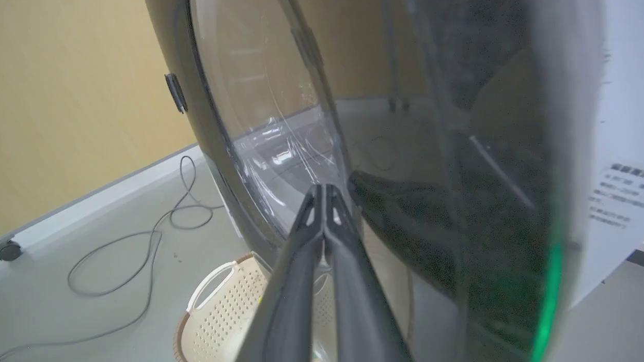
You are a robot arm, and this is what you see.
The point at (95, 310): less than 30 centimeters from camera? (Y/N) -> N
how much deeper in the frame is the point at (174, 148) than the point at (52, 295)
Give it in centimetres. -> 40.7
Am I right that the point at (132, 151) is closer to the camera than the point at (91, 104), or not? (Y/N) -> N
